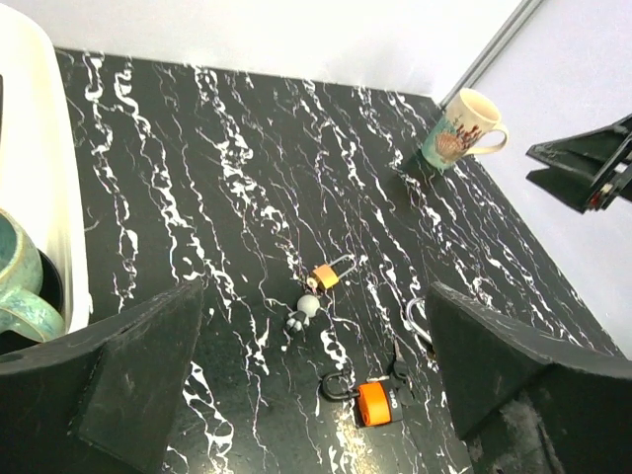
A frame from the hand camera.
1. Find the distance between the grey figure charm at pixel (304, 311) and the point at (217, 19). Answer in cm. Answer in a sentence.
A straight line from the grey figure charm at pixel (304, 311) to the point at (217, 19) would be 48.3 centimetres long.
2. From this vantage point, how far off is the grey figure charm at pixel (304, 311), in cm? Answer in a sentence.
The grey figure charm at pixel (304, 311) sits 45.0 centimetres from the camera.
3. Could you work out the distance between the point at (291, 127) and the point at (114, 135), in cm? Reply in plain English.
Straight-line distance, the point at (291, 127) to the point at (114, 135): 28.2 centimetres.
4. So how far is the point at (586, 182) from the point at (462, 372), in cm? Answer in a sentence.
The real-world distance between the point at (586, 182) and the point at (462, 372) is approximately 40.0 centimetres.
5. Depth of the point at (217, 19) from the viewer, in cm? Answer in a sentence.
Relative to the camera, the point at (217, 19) sits at a depth of 60.6 centimetres.
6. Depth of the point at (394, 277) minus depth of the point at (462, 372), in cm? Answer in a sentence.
The difference in camera distance, the point at (394, 277) minus the point at (462, 372), is 45.3 centimetres.
